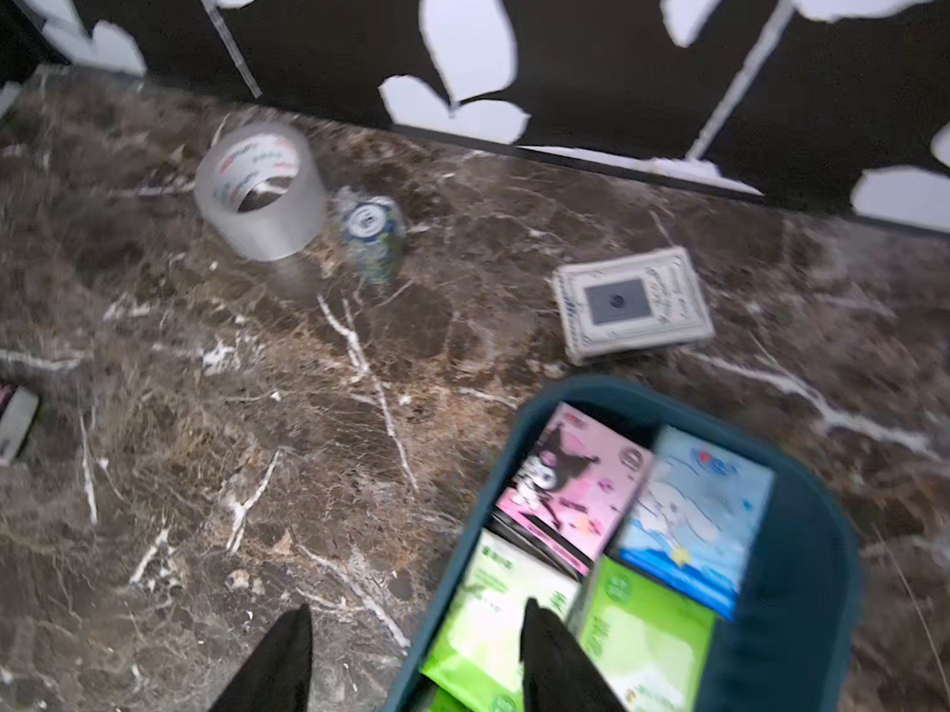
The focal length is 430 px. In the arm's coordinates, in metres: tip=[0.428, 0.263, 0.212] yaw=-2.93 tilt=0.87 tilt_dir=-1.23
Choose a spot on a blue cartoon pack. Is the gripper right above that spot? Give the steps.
Blue cartoon pack: pixel (685, 535)
Where the gripper would land: (452, 596)
Offset right in the image ≈ 0.114 m
Offset up in the image ≈ 0.027 m
Image right, in the arm's axes = (cos(yaw), sin(yaw)) = (cos(-2.93), sin(-2.93)) = (-0.978, -0.210)
Image up, in the arm's axes = (-sin(yaw), cos(yaw)) = (0.210, -0.978)
Move = offset right × image right + offset up × image up = 0.114 × (-0.978, -0.210) + 0.027 × (0.210, -0.978) = (-0.106, -0.050) m
New position = tip + move = (0.428, 0.263) + (-0.106, -0.050) = (0.322, 0.213) m
Distance to move = √((-0.106)² + (-0.050)²) = 0.117 m
Lined up (within 0.02 m)? 0.117 ≥ 0.02, so no
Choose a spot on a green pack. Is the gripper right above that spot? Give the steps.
Green pack: pixel (471, 666)
Where the gripper would land: (452, 596)
Offset right in the image ≈ 0.007 m
Offset up in the image ≈ -0.028 m
Image right, in the arm's axes = (cos(yaw), sin(yaw)) = (cos(-2.93), sin(-2.93)) = (-0.978, -0.210)
Image up, in the arm's axes = (-sin(yaw), cos(yaw)) = (0.210, -0.978)
Move = offset right × image right + offset up × image up = 0.007 × (-0.978, -0.210) + (-0.028) × (0.210, -0.978) = (-0.013, 0.026) m
New position = tip + move = (0.428, 0.263) + (-0.013, 0.026) = (0.415, 0.289) m
Distance to move = √((-0.013)² + 0.026²) = 0.029 m
Lined up (within 0.02 m)? 0.029 ≥ 0.02, so no
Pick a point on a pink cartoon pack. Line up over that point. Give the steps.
Pink cartoon pack: pixel (561, 508)
Where the gripper would land: (452, 596)
Offset right in the image ≈ 0.056 m
Offset up in the image ≈ 0.039 m
Image right, in the arm's axes = (cos(yaw), sin(yaw)) = (cos(-2.93), sin(-2.93)) = (-0.978, -0.210)
Image up, in the arm's axes = (-sin(yaw), cos(yaw)) = (0.210, -0.978)
Move = offset right × image right + offset up × image up = 0.056 × (-0.978, -0.210) + 0.039 × (0.210, -0.978) = (-0.047, -0.050) m
New position = tip + move = (0.428, 0.263) + (-0.047, -0.050) = (0.381, 0.213) m
Distance to move = √((-0.047)² + (-0.050)²) = 0.069 m
Lined up before the move (within 0.02 m)? 0.069 ≥ 0.02, so no
